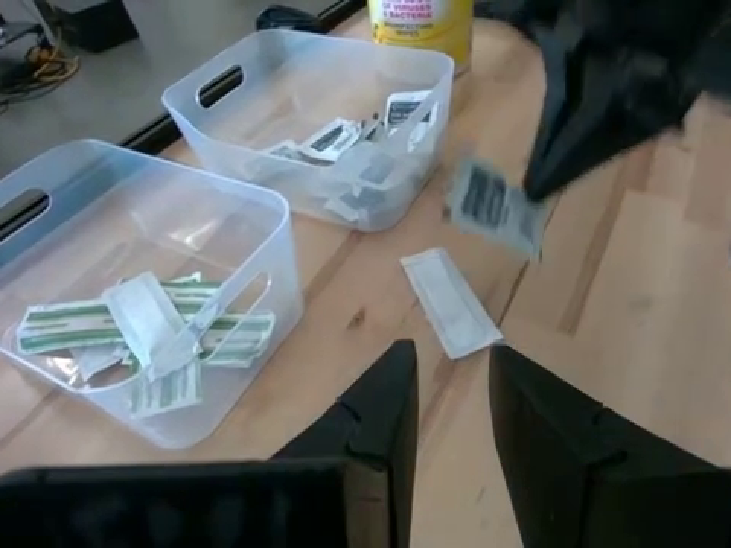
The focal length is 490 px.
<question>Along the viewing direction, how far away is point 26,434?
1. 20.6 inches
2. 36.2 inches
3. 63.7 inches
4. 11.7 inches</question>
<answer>4. 11.7 inches</answer>
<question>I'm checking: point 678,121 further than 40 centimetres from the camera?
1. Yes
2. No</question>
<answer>2. No</answer>
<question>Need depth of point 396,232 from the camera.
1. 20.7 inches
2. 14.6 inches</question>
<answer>2. 14.6 inches</answer>
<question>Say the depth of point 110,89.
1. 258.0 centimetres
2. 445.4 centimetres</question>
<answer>1. 258.0 centimetres</answer>
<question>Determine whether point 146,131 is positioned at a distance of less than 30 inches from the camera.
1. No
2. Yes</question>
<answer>2. Yes</answer>
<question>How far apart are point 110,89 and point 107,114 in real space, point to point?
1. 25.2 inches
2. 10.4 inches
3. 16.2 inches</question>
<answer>2. 10.4 inches</answer>
